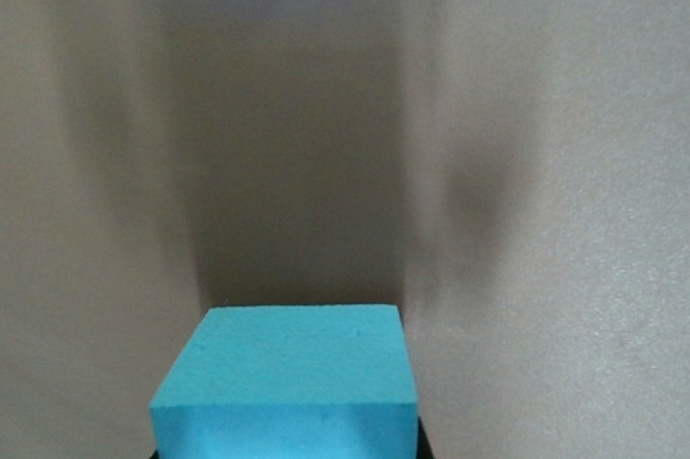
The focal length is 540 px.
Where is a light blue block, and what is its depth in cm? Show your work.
Location: (285, 404)
Endpoints: (158, 443), (415, 443)
Size in the image = 415 - 158 = 257 px
Physical size ~ 5.7 cm
Depth = focal length * physical size / size in the image = 540 * 5.7 / 257 = 12.0 cm
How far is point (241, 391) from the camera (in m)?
0.119
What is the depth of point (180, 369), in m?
0.130
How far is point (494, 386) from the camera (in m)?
0.177
